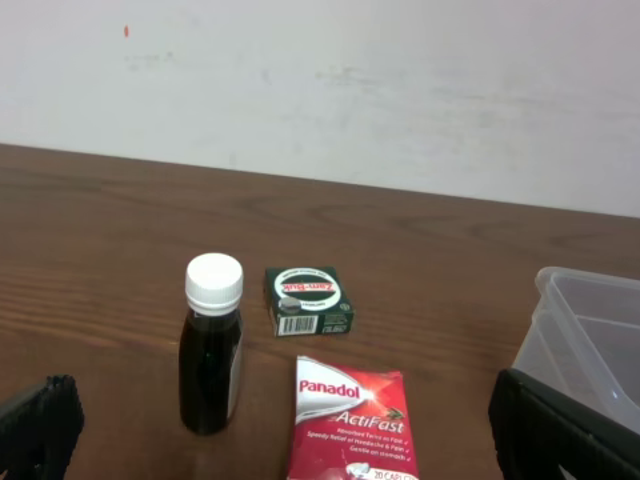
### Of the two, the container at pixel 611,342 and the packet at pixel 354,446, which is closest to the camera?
packet

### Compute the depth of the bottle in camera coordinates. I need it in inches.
9

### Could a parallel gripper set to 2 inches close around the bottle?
yes

